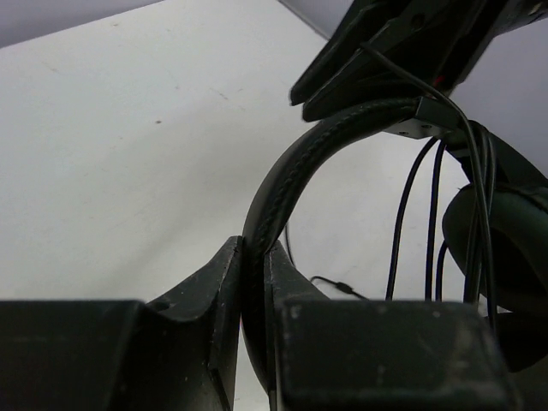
The distance from the camera to the earcup @ <505, 247> is 176 mm.
The Euclidean distance from the earcup @ <505, 247> to the headband @ <282, 180> measures 133 mm.
The surface at <247, 264> lies at roughly 124 mm from the camera.
Between the surface at <547, 247> and the headband @ <282, 180>, the one that comes first in depth is the headband @ <282, 180>.
